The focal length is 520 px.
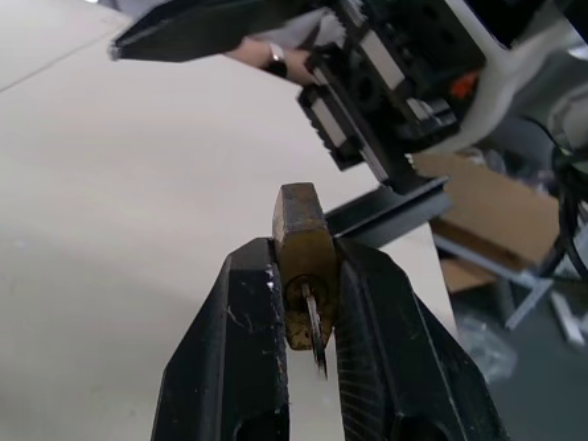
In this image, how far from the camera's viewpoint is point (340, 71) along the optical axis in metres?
0.173

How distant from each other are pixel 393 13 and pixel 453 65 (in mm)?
23

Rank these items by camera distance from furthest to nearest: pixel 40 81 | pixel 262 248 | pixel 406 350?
1. pixel 40 81
2. pixel 262 248
3. pixel 406 350

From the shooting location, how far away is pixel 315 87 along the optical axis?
18.5 cm

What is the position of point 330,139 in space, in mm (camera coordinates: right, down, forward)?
(13, -29, 186)

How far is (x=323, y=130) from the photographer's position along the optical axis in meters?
0.188

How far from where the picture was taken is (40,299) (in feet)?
0.765

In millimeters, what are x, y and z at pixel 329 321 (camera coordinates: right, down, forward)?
(6, 18, 94)

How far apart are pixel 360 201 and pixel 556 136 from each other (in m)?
0.123

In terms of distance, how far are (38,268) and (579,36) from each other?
238 mm

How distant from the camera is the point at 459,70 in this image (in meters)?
0.152

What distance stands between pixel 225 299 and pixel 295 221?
0.028m

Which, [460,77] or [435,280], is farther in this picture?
[435,280]

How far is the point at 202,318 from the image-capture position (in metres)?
0.075

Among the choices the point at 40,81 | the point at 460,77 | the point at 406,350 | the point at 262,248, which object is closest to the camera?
the point at 406,350

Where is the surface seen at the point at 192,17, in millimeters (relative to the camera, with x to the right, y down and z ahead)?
(-29, -58, 145)

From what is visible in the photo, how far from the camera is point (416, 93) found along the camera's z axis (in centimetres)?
15.1

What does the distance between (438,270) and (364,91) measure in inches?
10.71

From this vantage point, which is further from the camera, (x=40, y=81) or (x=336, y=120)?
(x=40, y=81)

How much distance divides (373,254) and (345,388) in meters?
0.023

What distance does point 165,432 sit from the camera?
59mm

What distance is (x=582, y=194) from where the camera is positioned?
25.4cm

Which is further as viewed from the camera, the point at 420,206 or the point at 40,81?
the point at 40,81
